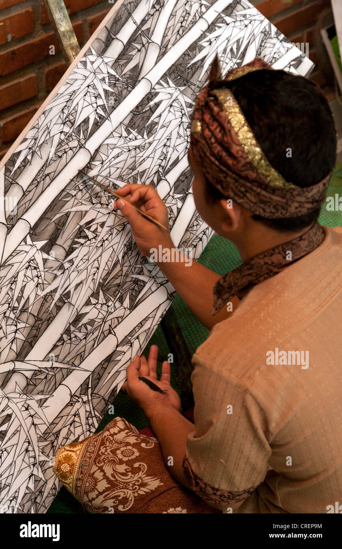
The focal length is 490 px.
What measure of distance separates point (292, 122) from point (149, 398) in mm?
780

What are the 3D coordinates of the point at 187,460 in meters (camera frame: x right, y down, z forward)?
(0.03, 0.36, 0.94)

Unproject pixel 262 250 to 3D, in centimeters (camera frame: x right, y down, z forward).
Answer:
(16, -4, 85)

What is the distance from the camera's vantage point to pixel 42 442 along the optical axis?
108 cm

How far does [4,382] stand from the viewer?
1083mm

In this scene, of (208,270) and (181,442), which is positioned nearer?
(181,442)

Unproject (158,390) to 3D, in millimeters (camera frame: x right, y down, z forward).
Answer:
(-33, 300, 1266)

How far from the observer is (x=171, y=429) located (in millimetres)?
1143

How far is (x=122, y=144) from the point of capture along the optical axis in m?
1.24

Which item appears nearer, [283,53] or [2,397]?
[2,397]

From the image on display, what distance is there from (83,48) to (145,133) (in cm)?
25

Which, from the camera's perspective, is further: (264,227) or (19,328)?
(19,328)

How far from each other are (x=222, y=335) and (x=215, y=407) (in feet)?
0.39

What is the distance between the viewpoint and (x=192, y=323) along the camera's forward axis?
1993mm

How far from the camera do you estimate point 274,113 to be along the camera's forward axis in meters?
0.72

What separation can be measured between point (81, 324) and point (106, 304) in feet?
0.25

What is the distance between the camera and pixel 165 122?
4.28 feet

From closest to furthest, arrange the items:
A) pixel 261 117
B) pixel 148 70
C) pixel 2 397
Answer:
pixel 261 117 → pixel 2 397 → pixel 148 70

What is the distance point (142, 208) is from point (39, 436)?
60cm

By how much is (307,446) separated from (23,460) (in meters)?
0.61

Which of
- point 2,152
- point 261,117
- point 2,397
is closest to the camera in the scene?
point 261,117

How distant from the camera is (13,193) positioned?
3.70ft

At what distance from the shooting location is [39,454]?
3.53 feet
